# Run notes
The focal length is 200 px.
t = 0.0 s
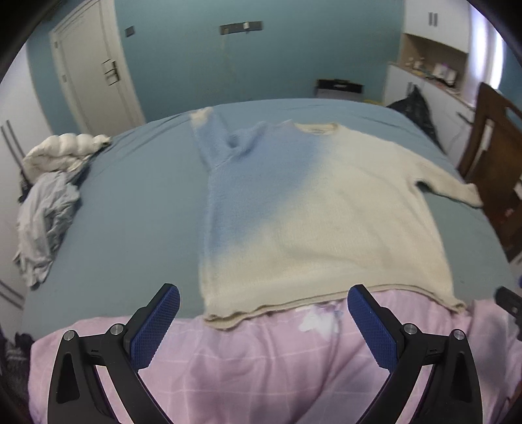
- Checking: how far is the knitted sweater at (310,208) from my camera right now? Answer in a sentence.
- The distance between the lens and the knitted sweater at (310,208) is 16.3 inches.
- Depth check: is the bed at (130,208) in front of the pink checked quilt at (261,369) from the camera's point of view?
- Nope.
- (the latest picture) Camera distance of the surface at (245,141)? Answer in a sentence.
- The distance between the lens and the surface at (245,141) is 21.7 inches.
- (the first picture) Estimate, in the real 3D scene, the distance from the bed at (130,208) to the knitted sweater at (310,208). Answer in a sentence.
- The straight-line distance between the bed at (130,208) and the knitted sweater at (310,208) is 18.4 inches.
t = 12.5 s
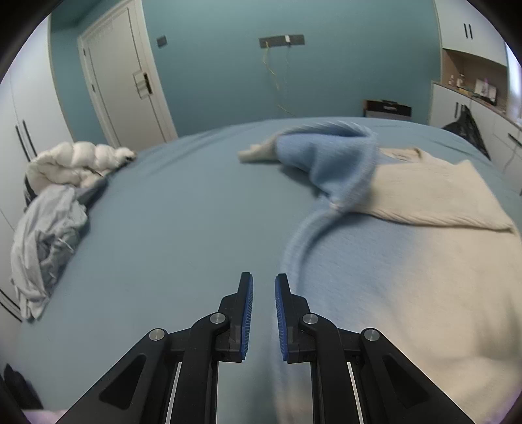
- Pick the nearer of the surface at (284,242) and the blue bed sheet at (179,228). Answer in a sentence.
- Looking at the surface at (284,242) and the blue bed sheet at (179,228), the camera sits closer to the surface at (284,242).
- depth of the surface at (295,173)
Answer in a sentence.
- The camera is separated from the surface at (295,173) by 15.7 inches.
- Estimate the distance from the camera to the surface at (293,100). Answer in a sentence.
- The picture puts the surface at (293,100) at a depth of 53.8 inches.
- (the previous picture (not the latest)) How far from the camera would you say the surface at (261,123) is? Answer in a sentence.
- The scene depth at the surface at (261,123) is 24.1 inches.
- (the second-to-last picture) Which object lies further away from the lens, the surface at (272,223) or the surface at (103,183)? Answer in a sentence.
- Given the surface at (272,223) and the surface at (103,183), the farther one from the lens is the surface at (103,183).
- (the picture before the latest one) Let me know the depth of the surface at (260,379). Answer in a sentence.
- The z-distance from the camera to the surface at (260,379) is 7.1 inches.
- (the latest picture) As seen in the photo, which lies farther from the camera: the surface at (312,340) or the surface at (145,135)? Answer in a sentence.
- Of the surface at (312,340) and the surface at (145,135), the more remote from the camera is the surface at (145,135).
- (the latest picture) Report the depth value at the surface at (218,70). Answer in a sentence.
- The camera sees the surface at (218,70) at a depth of 49.5 inches.
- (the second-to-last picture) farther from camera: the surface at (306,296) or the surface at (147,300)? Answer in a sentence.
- Out of the surface at (306,296) and the surface at (147,300), the one further from the camera is the surface at (147,300).
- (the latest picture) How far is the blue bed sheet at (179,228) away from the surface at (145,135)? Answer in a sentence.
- As the crow flies, the blue bed sheet at (179,228) to the surface at (145,135) is 73.5 inches.
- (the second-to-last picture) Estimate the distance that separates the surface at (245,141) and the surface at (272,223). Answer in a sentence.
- The distance from the surface at (245,141) to the surface at (272,223) is 11.6 inches.
